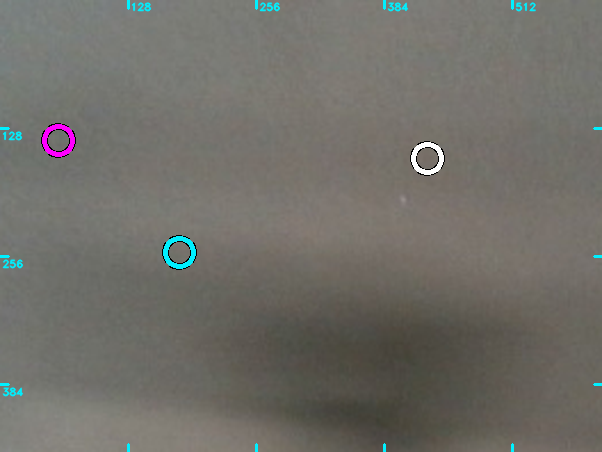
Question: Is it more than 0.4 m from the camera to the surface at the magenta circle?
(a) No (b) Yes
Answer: a

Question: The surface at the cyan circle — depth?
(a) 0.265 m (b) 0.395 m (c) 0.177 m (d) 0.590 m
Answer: c

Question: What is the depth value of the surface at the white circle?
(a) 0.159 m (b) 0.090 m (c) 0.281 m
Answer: a

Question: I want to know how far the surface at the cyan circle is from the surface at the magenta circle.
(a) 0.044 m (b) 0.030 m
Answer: b

